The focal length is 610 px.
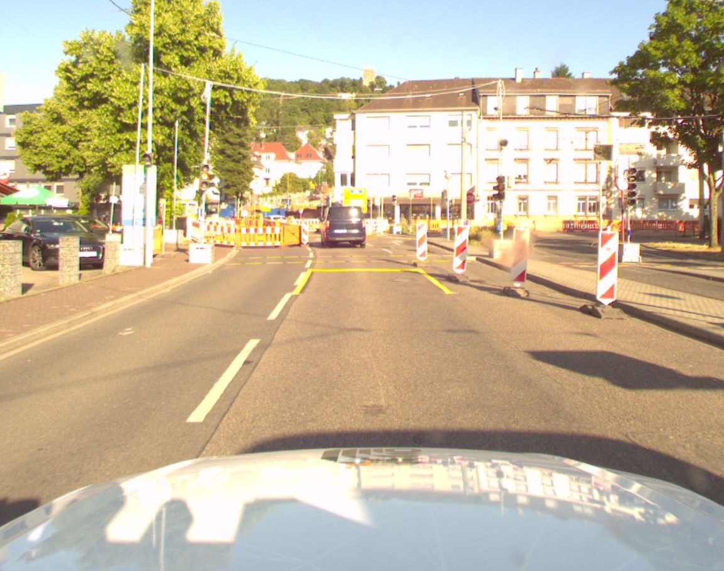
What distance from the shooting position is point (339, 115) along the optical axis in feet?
208

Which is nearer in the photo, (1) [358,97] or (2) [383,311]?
(2) [383,311]

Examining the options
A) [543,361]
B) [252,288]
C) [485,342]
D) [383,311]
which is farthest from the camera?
[252,288]

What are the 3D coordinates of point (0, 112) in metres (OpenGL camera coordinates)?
(-7.37, 3.50, -12.16)

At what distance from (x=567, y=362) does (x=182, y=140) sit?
86.8 feet

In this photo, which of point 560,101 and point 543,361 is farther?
point 560,101

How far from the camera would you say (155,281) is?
46.6 feet

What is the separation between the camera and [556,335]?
7796 millimetres

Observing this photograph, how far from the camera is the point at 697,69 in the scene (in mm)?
27143

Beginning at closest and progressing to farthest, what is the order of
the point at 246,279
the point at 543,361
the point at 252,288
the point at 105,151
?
the point at 543,361
the point at 252,288
the point at 246,279
the point at 105,151

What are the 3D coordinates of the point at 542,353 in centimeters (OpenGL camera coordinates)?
(197, -71, -679)

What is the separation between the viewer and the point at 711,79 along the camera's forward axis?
22900 mm

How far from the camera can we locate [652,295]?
35.7 feet

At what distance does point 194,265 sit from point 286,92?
644 cm

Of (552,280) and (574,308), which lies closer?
(574,308)

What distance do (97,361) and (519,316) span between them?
576 cm

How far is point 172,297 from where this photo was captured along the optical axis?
11992mm

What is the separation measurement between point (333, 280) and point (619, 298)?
654 cm

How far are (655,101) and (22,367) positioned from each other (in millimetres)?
27797

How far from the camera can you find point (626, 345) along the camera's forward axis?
7.23 meters

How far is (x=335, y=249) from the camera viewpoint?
1060 inches

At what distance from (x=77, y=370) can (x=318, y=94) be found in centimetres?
1545

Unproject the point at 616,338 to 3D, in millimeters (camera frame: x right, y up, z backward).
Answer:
(3141, -613, -7639)
